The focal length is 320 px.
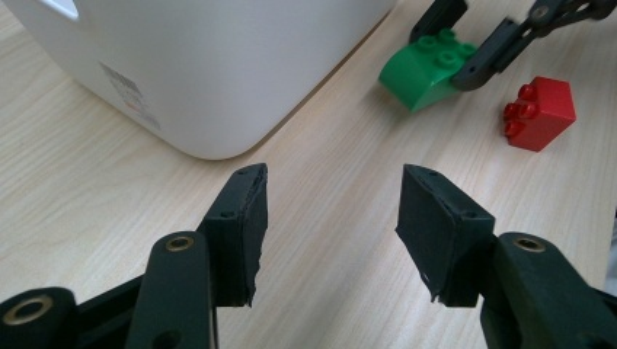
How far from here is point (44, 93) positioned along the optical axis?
214mm

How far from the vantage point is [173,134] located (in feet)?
0.525

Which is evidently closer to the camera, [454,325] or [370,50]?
[454,325]

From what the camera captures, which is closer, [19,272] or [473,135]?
[19,272]

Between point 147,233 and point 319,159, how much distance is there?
0.103m

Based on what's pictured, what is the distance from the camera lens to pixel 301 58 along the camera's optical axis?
170 millimetres

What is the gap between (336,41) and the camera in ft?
0.648

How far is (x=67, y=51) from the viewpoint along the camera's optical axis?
15.7cm

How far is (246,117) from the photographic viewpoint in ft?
0.523

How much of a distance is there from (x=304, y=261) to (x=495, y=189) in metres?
0.119

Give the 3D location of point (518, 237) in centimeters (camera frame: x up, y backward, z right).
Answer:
(-1.3, -6.6, 4.4)

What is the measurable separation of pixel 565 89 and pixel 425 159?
89 mm

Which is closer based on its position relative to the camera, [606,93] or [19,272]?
[19,272]

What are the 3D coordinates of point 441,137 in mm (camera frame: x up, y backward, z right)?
(23, -203, 87)

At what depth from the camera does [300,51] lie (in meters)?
0.164

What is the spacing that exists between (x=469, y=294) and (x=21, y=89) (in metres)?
0.288

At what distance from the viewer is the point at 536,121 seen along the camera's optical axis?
18.0 cm

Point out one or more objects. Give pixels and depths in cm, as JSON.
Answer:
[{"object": "red brick", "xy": [540, 111], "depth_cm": 17.5}, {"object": "counter", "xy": [349, 166], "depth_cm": 18.9}]
